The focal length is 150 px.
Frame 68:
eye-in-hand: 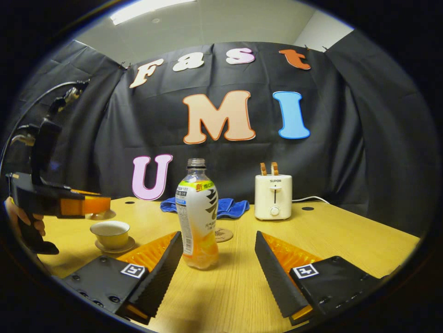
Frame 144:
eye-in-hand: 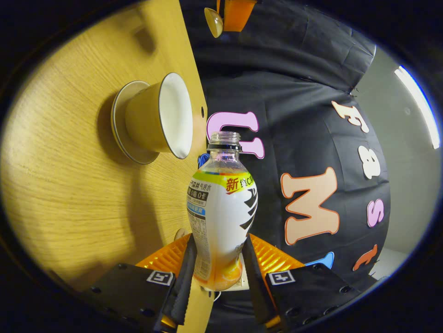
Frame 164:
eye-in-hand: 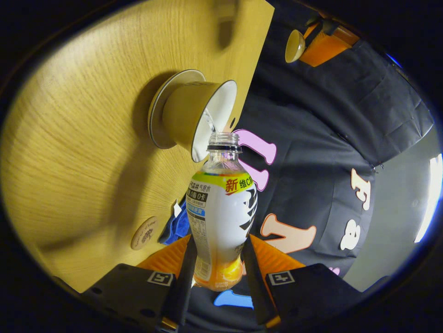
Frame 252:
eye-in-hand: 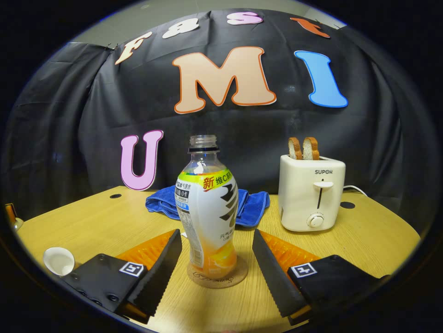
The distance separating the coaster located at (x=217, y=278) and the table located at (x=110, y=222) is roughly 33.3 centimetres.
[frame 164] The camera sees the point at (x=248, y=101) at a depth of 76.1 centimetres.
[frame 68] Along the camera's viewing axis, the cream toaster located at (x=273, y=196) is 40.5 centimetres out.
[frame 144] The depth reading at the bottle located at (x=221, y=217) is 8.8 centimetres.
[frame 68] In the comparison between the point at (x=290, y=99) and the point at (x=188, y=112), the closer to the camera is the point at (x=290, y=99).
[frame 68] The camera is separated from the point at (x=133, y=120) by 81.8 centimetres.
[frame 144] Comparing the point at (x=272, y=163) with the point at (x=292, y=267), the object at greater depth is the point at (x=272, y=163).
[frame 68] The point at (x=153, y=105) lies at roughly 78.6 centimetres from the camera.
